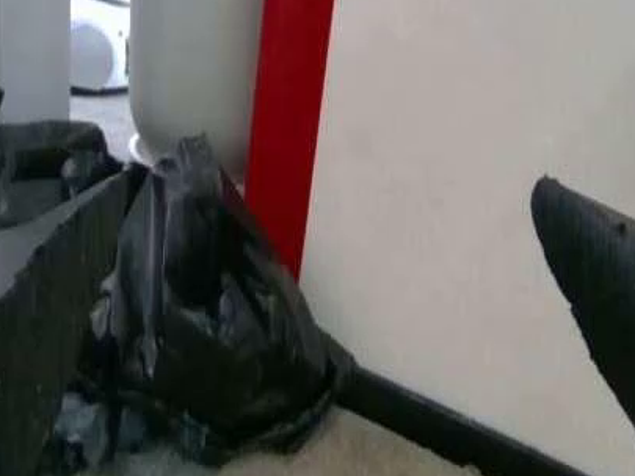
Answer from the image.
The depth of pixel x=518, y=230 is 59.4cm.
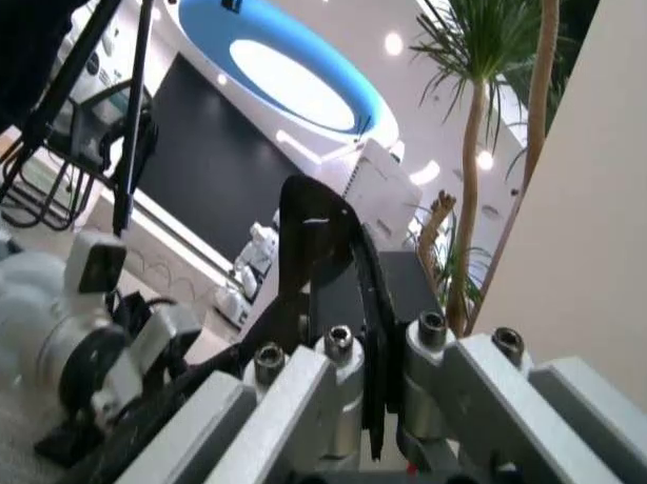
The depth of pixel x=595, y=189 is 63.2cm.
